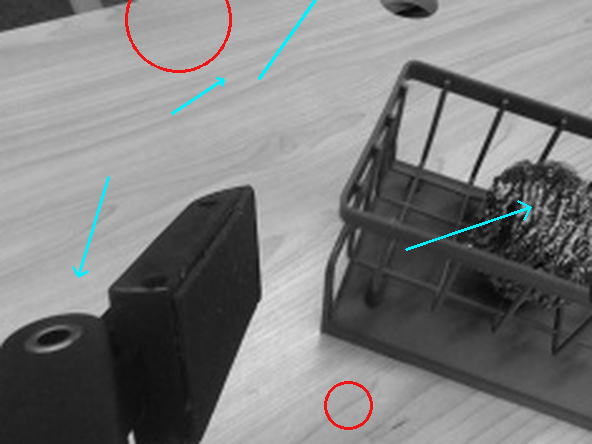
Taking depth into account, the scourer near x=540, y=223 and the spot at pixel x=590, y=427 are 11 cm apart.
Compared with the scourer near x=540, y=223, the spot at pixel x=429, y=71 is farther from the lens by 4 cm.
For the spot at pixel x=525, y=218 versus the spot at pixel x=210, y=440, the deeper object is the spot at pixel x=210, y=440.
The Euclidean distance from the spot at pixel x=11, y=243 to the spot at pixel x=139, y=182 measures 7 cm.
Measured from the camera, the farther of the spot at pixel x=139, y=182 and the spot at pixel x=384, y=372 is the spot at pixel x=139, y=182.
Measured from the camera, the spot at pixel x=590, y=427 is 24 cm away.
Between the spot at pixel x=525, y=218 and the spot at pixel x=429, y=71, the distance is 8 cm.
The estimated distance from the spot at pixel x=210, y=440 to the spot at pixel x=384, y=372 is 8 cm.
